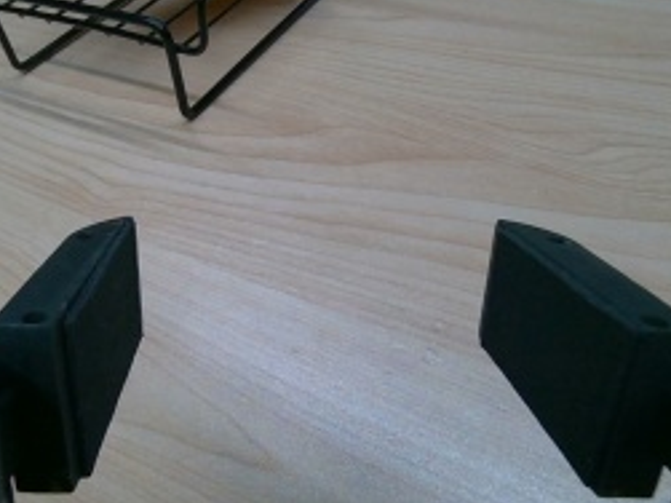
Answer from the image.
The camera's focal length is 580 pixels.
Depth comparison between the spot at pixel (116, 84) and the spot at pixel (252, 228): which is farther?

the spot at pixel (116, 84)

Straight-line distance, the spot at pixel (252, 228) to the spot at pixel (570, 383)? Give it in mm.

133 mm

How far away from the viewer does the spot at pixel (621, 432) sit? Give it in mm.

77 mm

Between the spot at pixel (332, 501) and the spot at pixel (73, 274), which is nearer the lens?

the spot at pixel (73, 274)

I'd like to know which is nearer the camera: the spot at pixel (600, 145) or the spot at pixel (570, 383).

the spot at pixel (570, 383)

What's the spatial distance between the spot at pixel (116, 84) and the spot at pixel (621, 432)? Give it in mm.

255 mm

